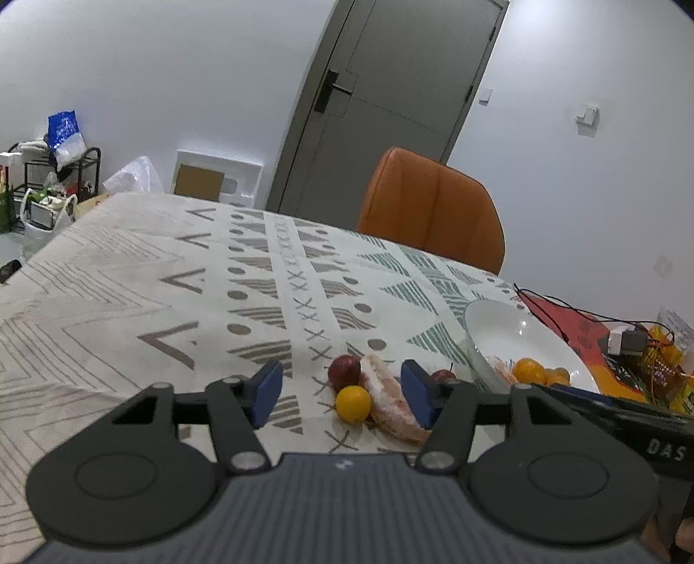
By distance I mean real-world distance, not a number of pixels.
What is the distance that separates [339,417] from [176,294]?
0.538ft

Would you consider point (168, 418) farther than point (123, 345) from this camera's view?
No

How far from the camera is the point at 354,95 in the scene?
1409 millimetres

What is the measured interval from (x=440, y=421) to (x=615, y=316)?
1.009 meters

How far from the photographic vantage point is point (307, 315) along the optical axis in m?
0.283

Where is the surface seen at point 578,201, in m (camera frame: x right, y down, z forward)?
(0.824, -0.310, 0.877)

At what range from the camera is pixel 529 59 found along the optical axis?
106.1cm

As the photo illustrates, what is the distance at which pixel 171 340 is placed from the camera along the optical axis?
199 millimetres

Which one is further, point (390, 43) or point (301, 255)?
point (390, 43)

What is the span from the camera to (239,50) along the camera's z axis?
1.170 m

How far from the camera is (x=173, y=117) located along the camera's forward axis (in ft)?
4.176

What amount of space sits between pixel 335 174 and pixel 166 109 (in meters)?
0.970

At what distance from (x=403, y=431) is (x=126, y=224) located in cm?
35.5

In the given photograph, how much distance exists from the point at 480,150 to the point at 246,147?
1180mm

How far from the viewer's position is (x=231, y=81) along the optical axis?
1.252 meters

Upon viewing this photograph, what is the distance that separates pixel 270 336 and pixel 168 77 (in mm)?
1620

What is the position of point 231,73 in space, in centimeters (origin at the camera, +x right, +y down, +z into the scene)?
(-53.7, -104.0, 123.0)

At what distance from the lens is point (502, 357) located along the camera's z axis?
0.337 m

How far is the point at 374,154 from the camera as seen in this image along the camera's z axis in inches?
63.10

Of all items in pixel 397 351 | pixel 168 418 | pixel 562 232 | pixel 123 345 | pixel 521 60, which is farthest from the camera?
pixel 521 60

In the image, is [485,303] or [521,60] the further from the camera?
[521,60]

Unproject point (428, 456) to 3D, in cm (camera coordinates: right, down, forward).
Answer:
(1.8, 3.6, 6.1)

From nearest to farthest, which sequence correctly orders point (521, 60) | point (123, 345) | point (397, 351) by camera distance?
point (123, 345)
point (397, 351)
point (521, 60)
